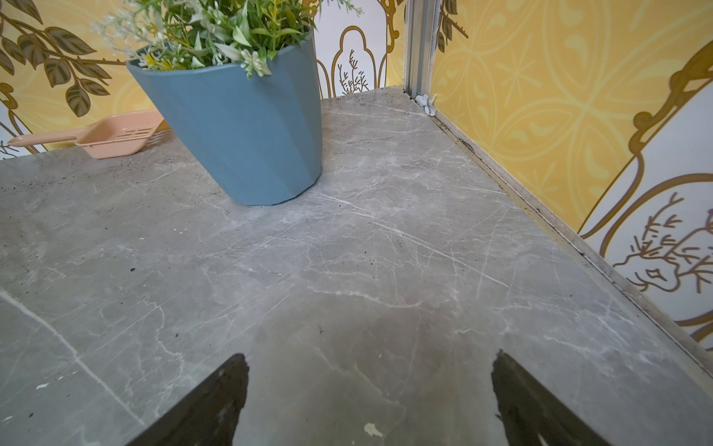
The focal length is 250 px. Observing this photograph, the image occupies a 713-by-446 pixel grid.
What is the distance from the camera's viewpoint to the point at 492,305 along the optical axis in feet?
0.593

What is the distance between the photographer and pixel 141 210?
10.43 inches

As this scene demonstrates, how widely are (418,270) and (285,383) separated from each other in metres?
0.119

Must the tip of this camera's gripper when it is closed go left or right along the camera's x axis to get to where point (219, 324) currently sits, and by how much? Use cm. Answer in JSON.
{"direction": "left", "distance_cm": 10.5}

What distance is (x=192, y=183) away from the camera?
293 millimetres

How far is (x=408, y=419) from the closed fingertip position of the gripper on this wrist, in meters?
0.072

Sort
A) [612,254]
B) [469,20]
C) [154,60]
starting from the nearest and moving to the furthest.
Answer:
[154,60], [612,254], [469,20]

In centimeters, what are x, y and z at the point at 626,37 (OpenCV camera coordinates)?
(21.2, -14.1, 20.2)

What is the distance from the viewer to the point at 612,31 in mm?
209

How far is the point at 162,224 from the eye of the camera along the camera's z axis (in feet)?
0.819

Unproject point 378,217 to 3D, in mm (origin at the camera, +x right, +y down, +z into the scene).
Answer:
(15, -7, 244)

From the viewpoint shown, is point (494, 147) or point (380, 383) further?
point (494, 147)

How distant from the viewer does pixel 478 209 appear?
0.246m

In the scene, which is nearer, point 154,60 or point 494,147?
point 154,60

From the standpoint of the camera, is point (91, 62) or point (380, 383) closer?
point (380, 383)

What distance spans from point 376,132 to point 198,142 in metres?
0.226

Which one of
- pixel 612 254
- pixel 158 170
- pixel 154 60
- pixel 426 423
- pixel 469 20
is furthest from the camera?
pixel 469 20

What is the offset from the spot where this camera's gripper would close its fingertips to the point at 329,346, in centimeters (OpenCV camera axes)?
(-2.3, 2.5, 7.2)

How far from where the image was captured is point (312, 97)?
0.221m

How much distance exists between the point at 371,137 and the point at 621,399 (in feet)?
1.041

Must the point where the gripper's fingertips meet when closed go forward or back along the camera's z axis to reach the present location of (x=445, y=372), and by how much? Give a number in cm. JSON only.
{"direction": "forward", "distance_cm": 5.9}

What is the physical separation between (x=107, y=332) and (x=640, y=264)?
0.441 m

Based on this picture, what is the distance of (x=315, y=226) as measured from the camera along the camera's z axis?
23.9cm

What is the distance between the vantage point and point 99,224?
255mm

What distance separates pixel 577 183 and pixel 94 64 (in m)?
0.648

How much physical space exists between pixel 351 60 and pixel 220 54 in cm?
32.1

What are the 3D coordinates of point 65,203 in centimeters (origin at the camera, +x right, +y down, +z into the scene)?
(-33.9, -2.2, 28.5)
